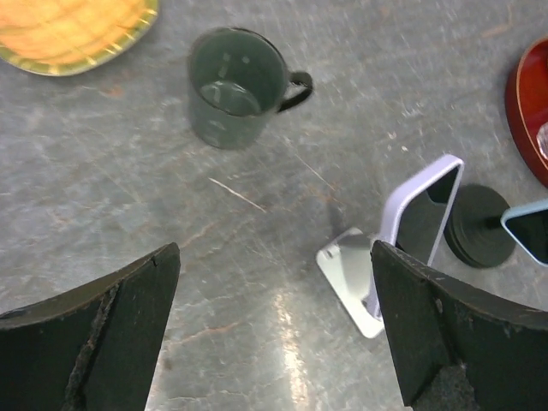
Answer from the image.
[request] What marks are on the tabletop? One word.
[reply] Scratches
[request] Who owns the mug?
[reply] Can't tell from a photo.
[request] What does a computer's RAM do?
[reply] It temporarily holds the data and programs the computer is currently using.
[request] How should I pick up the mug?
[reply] Grip it by the handle or rim and keep it upright in case there's something inside.
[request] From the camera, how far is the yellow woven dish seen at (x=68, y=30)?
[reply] 34.0 cm
